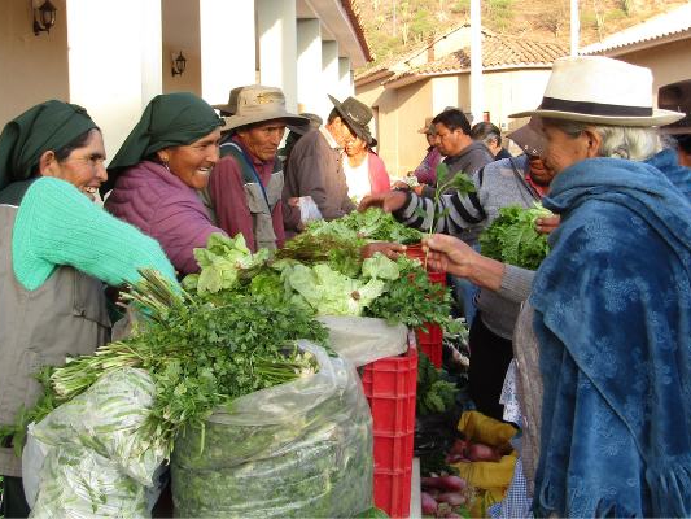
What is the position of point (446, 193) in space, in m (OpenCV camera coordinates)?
(0.68, -0.44, 4.60)

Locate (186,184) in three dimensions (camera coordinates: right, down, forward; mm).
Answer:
(-755, -354, 3301)

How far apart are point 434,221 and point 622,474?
91.2 inches

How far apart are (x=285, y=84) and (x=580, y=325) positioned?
7.57 metres

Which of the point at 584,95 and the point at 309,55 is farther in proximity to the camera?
the point at 309,55

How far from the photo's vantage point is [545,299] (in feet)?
6.80

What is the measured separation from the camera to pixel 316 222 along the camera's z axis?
14.0ft

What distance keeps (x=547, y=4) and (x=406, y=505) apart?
216 feet

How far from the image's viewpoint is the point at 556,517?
214 cm

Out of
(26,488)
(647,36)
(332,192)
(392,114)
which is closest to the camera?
(26,488)

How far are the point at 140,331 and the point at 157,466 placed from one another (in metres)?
0.54

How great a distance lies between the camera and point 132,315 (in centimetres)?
241

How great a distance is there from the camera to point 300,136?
743 cm

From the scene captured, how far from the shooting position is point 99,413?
73.5 inches

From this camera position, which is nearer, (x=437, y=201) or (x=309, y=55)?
(x=437, y=201)

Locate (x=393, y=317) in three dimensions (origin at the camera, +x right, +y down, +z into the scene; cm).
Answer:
(17, 21, 245)

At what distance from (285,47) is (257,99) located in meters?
4.75

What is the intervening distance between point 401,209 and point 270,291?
1508mm

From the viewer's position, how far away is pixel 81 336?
2.35 metres

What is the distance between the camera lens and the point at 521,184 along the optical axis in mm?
4188

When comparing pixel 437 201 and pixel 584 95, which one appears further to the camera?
pixel 437 201

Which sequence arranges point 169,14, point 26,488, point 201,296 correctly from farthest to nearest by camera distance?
point 169,14
point 201,296
point 26,488

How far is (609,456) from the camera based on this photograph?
197 cm
